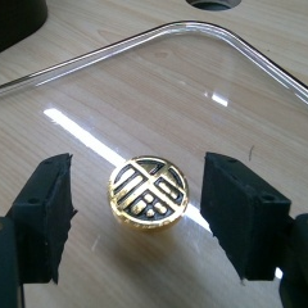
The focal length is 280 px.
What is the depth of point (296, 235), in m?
0.063
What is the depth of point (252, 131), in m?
0.162
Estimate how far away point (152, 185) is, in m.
0.113
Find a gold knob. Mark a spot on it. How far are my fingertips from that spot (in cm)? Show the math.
Where the fingertips would meet: pixel (135, 170), depth ≈ 11.2 cm
Gold knob: pixel (148, 193), depth ≈ 11.2 cm
Ahead = object depth - fingertip depth = 11.2 - 11.2 = 0.0 cm
Right of the fingertips ≈ 0.5 cm
Down from the fingertips ≈ 0.9 cm
Total distance = √(ahead² + right² + down²) = √(0.0² + 0.5² + 0.9²) = 1.0 cm
